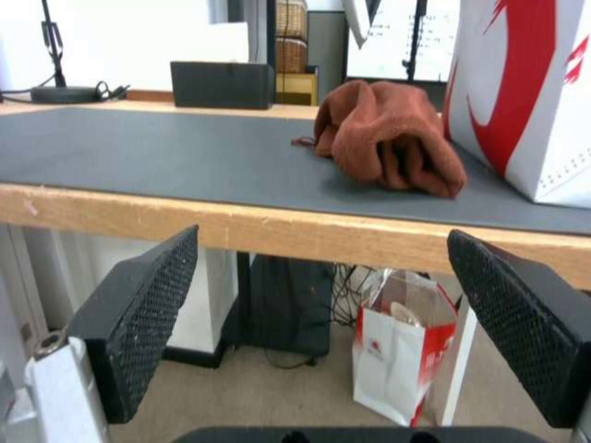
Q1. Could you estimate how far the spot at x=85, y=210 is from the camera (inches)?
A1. 8.6in

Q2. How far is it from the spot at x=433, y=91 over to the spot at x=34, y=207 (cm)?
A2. 249.3cm

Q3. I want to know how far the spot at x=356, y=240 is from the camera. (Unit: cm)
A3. 19.3cm

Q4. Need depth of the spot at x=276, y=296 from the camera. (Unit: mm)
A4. 1300mm

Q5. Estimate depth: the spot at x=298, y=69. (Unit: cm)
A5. 222.7cm

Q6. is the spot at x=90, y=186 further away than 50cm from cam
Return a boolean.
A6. False

